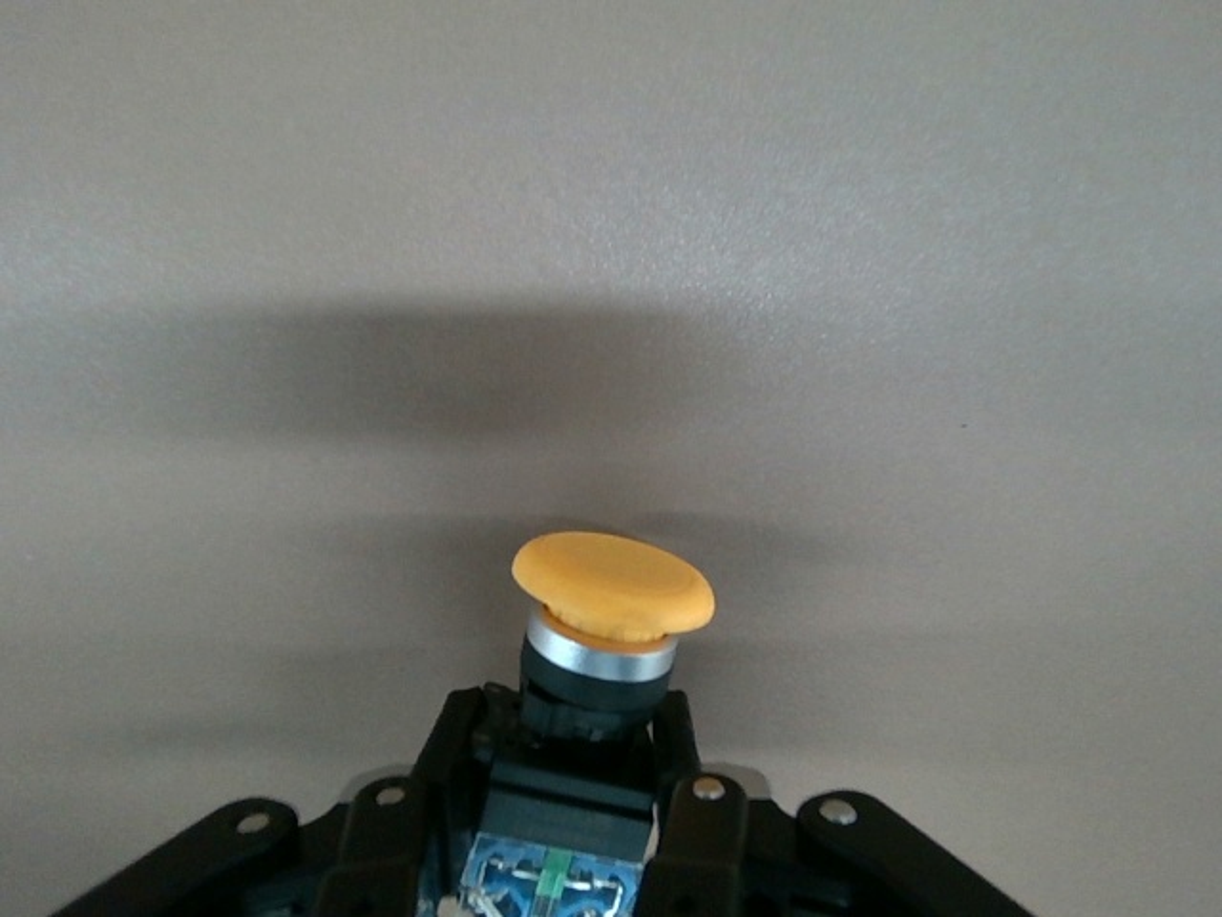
Next: overall length of the orange-yellow cap at (621, 591). A rough figure will do. Reply in plain English.
Probably 4 cm.
